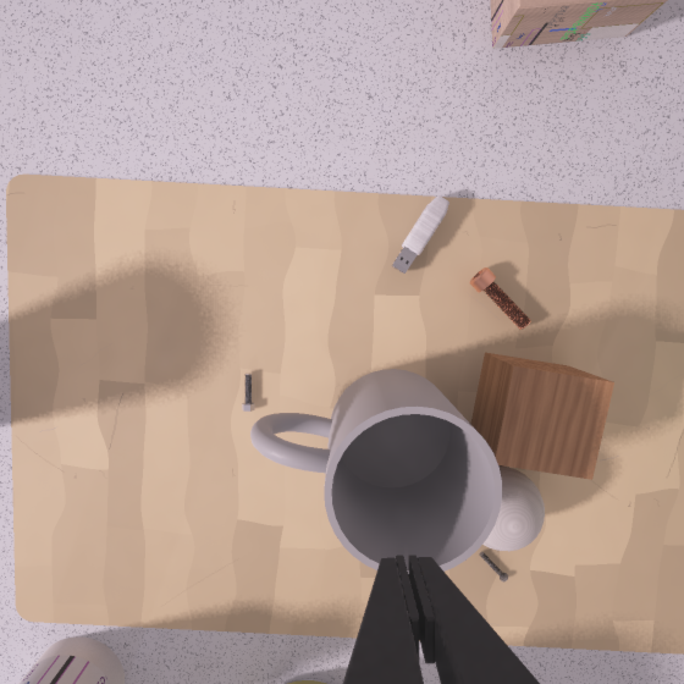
<question>Is the bolt at (x=498, y=297) at a distance of less than 10 cm from the tips of the gripper fingers? Write 1 for yes and 0 for no.</question>
<answer>0</answer>
<question>So how far away from us is the block at (x=541, y=414) in this picture?</question>
<answer>I'd estimate 23.3 cm.</answer>
<question>Need the left-right offset of the ball at (x=517, y=513) wrt the fingertips.</question>
<answer>It's 7.5 cm right.</answer>
<question>Along the gripper's axis, how far is the mug at (x=396, y=469) ahead of the jaws?</question>
<answer>18.0 cm or so.</answer>
<question>From the wrist camera view, how far is the plug at (x=422, y=233) from the fingertips?</question>
<answer>That's about 19.2 cm.</answer>
<question>fingers to the surface at (x=556, y=625) how far</question>
<answer>That's about 26.2 cm.</answer>
<question>Is the surface at (x=227, y=287) left or right of the robot hand?</question>
<answer>Left for the surface at (x=227, y=287).</answer>
<question>How far does the arm still need to advance before the fingertips are even with the ball at (x=517, y=513)?</question>
<answer>Approximately 14.1 cm.</answer>
